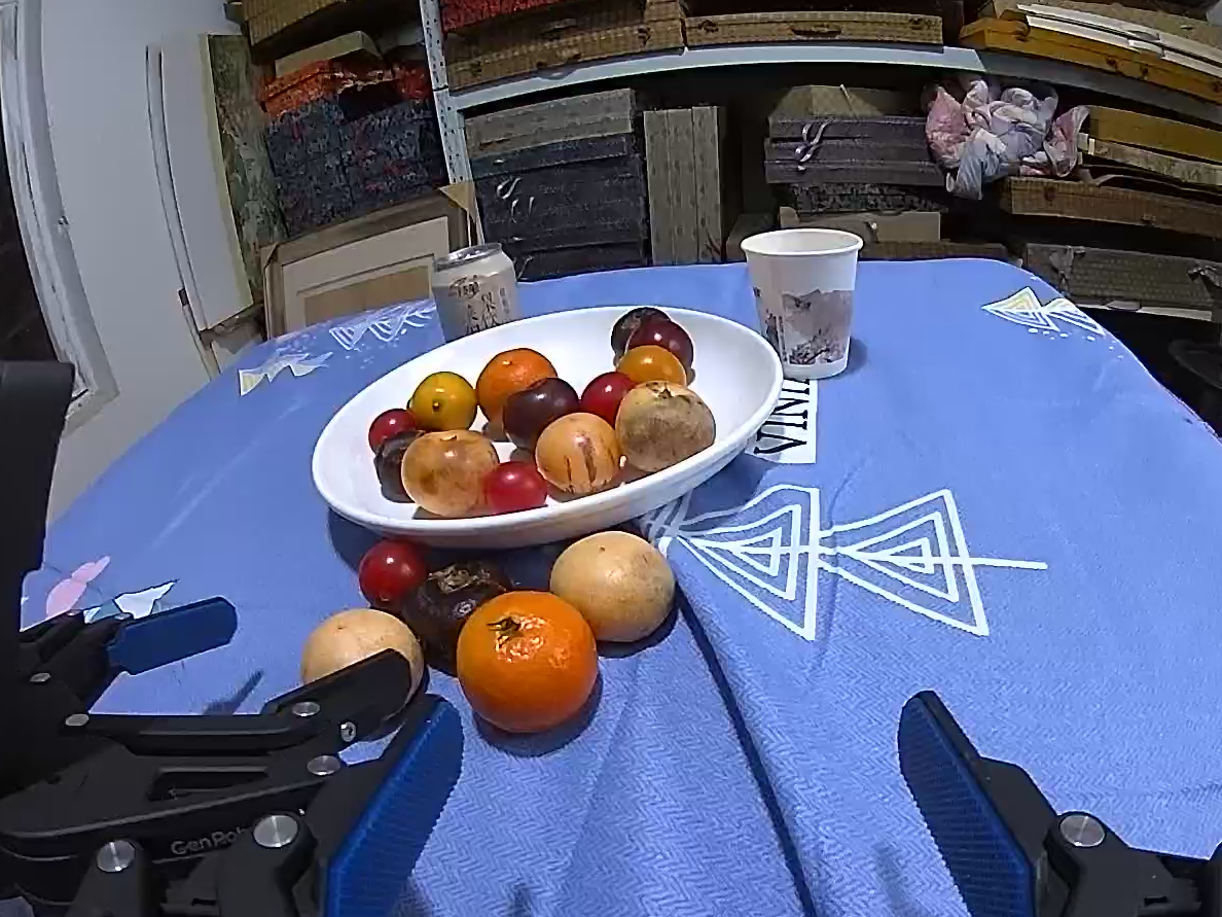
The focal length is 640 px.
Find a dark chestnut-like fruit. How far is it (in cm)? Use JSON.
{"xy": [544, 402], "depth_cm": 29.6}
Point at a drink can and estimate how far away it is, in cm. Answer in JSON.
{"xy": [475, 291], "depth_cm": 41.4}
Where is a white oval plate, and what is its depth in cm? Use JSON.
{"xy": [739, 369], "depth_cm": 35.0}
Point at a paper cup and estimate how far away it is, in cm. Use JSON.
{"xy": [801, 273], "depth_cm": 33.3}
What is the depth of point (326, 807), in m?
0.075
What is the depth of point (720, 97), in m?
1.162
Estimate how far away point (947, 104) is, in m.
1.014
